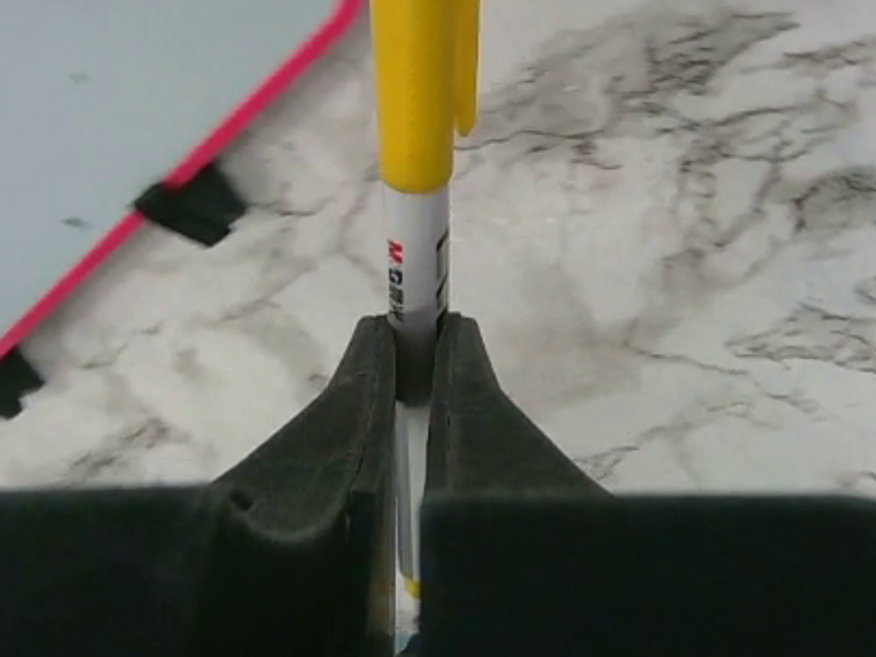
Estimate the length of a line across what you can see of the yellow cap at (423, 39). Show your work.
Physical size ≈ 1.4 cm
Edge pixels: (372, 39), (477, 39)
Size in pixels = 477 - 372 = 105 px
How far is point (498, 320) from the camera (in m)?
0.287
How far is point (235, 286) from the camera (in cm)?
31.7
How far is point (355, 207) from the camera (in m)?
0.288
